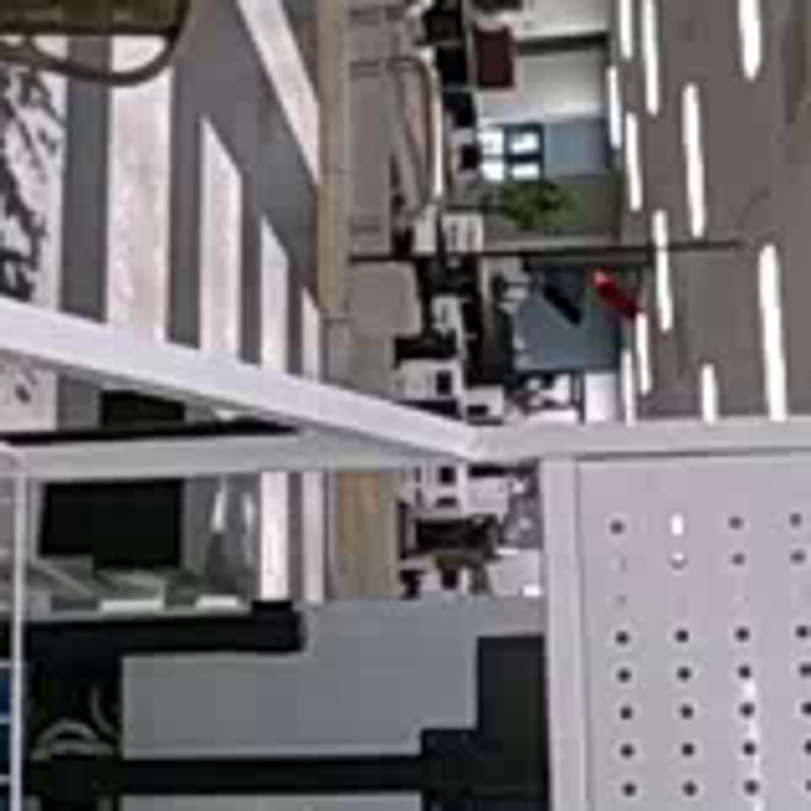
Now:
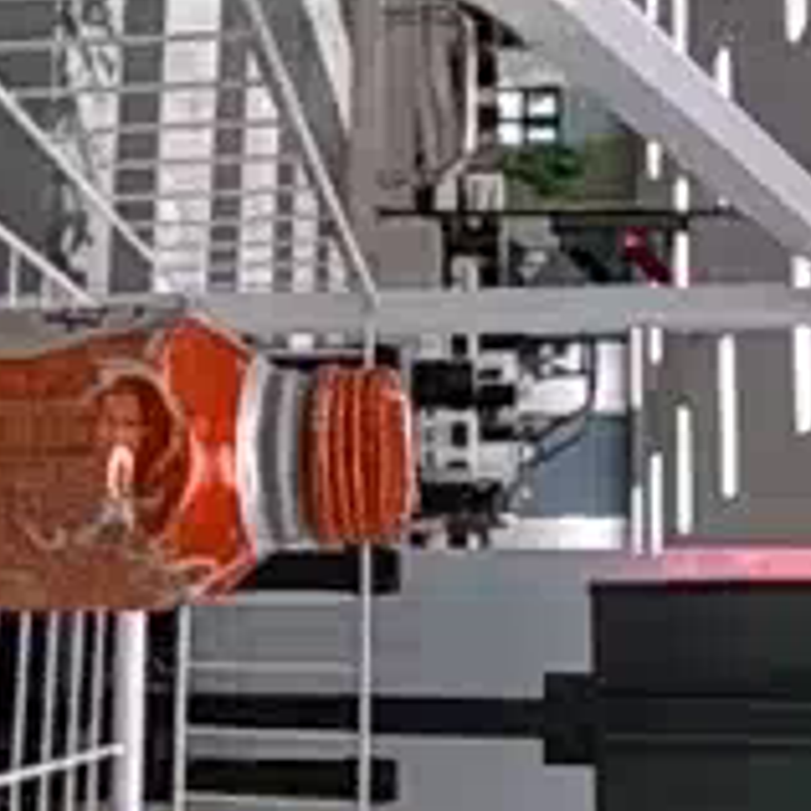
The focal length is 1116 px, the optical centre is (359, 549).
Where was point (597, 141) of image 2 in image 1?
[584, 173]
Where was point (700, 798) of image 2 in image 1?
out of view
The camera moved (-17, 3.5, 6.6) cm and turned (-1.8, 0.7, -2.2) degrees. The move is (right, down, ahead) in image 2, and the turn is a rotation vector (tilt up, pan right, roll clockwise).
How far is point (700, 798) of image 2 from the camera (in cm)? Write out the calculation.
In image 1: out of view, so can't triangulate
Estimated depth ≈ 136.8 cm
